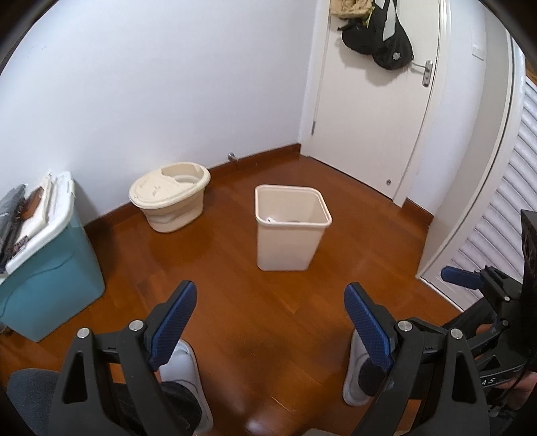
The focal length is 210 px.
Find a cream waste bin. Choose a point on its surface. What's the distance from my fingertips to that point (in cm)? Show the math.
Where the fingertips would meet: pixel (267, 279), depth ≈ 13.1 cm
Cream waste bin: pixel (290, 227), depth ≈ 62.2 cm
Forward = object depth - fingertip depth = 62.2 - 13.1 = 49.1 cm
Right of the fingertips ≈ 6.9 cm
Down from the fingertips ≈ -3.1 cm
Straight-line distance = sqrt(forward^2 + right^2 + down^2) = sqrt(49.1^2 + 6.9^2 + (-3.1)^2) = 49.7 cm
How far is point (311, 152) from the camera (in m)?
1.63
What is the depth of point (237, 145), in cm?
125.3
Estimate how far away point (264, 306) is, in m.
0.67
